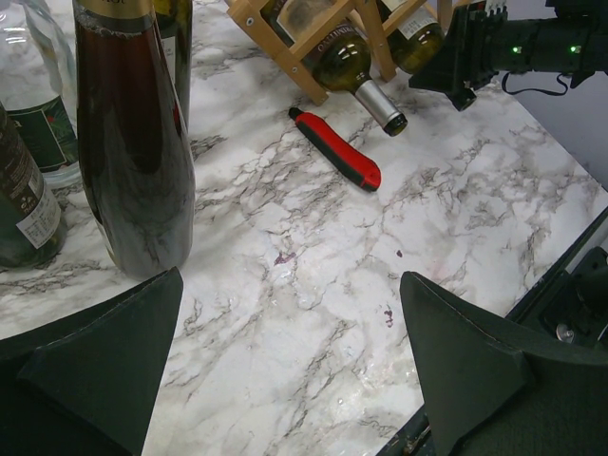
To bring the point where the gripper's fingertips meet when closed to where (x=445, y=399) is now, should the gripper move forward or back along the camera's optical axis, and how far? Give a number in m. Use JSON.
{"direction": "back", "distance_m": 0.046}

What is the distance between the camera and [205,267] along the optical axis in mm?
381

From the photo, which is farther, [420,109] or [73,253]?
[420,109]

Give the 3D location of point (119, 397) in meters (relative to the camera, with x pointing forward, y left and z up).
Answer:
(0.099, 0.051, -0.045)

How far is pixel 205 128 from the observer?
0.458m

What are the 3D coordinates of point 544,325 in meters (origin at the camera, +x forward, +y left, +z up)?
(0.472, -0.304, -0.119)

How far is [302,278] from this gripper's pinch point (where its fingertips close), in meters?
0.259

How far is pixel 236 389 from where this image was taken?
33.8 centimetres

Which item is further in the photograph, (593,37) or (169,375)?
(593,37)

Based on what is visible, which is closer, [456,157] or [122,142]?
[122,142]

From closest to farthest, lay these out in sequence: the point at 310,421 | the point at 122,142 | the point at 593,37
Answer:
the point at 122,142 < the point at 310,421 < the point at 593,37

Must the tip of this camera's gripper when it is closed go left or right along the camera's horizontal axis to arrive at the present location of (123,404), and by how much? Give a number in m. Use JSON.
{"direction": "left", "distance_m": 0.044}

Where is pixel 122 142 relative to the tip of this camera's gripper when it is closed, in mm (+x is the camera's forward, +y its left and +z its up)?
(50, 93, 67)

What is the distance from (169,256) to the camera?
0.321 m

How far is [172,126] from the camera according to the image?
21.5 cm

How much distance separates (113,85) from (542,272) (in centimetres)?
56.0

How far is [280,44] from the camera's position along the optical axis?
1.239 feet

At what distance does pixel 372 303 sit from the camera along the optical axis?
0.419 metres

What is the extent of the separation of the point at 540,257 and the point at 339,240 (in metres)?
0.309

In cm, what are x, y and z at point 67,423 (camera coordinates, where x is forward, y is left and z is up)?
(7.9, 5.1, -4.1)

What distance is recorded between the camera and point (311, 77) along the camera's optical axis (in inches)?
18.06

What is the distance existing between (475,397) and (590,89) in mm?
772

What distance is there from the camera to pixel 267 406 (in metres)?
0.340

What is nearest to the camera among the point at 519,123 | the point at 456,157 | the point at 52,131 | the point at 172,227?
the point at 172,227

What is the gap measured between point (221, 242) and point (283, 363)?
140 millimetres

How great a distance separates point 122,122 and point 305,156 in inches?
12.30

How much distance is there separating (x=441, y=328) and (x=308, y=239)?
0.327m
